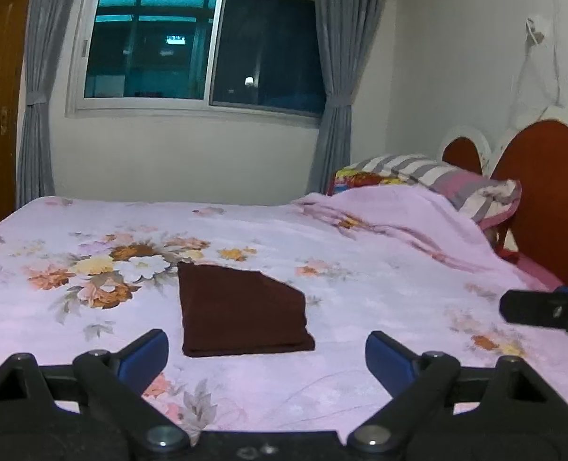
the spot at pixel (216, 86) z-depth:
205 cm.
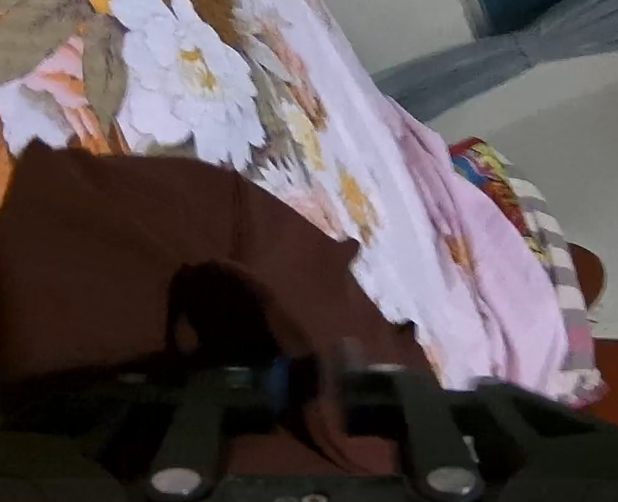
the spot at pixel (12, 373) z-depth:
9 cm.
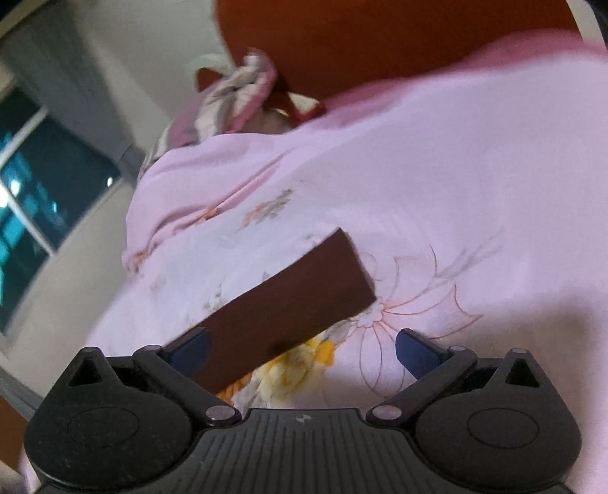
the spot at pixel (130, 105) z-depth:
149 cm.
